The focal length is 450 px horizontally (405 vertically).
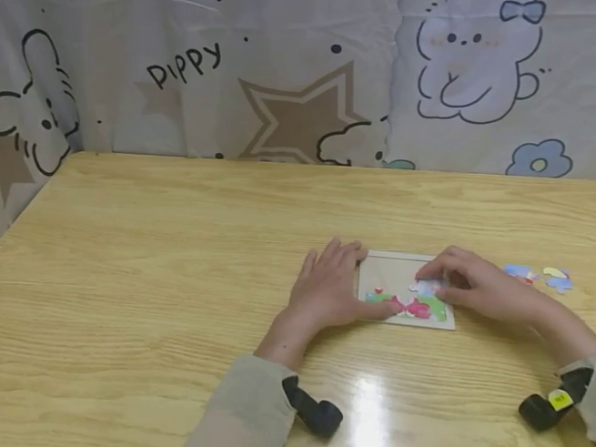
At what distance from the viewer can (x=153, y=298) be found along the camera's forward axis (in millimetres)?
547

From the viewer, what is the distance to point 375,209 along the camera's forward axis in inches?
25.68

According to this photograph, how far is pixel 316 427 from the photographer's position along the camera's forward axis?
42.5 cm

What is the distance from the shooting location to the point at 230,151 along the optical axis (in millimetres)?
722

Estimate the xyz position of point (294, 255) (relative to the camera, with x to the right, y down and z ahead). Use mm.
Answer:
(-4, 45, 585)

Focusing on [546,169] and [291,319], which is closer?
[291,319]

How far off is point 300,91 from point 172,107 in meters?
0.21

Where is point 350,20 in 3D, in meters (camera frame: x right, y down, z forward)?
(0.065, -0.278, 0.532)

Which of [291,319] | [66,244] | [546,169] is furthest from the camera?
[546,169]

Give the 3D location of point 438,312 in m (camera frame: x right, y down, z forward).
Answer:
(0.162, 0.112, 0.524)

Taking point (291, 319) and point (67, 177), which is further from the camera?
point (67, 177)

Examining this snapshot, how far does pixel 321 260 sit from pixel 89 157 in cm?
45.0

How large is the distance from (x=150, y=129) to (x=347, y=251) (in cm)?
39.9

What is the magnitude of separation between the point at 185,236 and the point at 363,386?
0.31 m

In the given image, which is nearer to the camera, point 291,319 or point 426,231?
point 291,319

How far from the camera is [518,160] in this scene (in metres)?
0.67

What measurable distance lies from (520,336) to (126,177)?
0.60 meters

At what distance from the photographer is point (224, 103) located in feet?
2.11

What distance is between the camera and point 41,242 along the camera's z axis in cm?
61.0

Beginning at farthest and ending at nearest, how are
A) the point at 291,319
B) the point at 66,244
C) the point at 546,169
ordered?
the point at 546,169 → the point at 66,244 → the point at 291,319

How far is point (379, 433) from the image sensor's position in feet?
1.44

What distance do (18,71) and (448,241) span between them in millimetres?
651

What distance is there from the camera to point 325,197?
67.1cm
